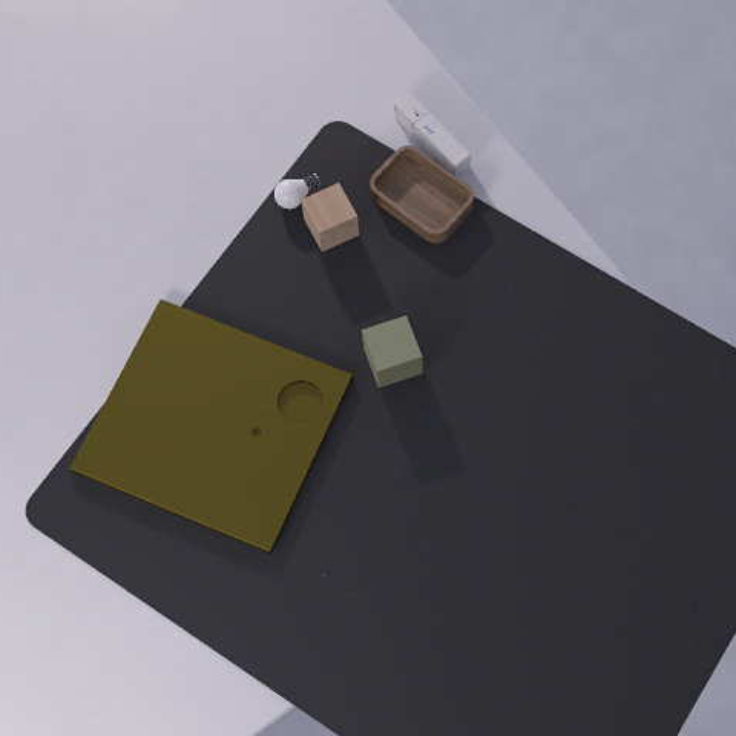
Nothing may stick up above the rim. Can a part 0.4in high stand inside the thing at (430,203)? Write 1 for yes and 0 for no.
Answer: 1
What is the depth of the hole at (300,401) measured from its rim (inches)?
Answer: 0.2
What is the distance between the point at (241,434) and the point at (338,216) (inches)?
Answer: 7.4
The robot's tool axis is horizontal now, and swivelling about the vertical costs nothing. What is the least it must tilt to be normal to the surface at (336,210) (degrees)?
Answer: 90
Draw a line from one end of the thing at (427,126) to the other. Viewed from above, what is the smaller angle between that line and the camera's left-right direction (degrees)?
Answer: 50
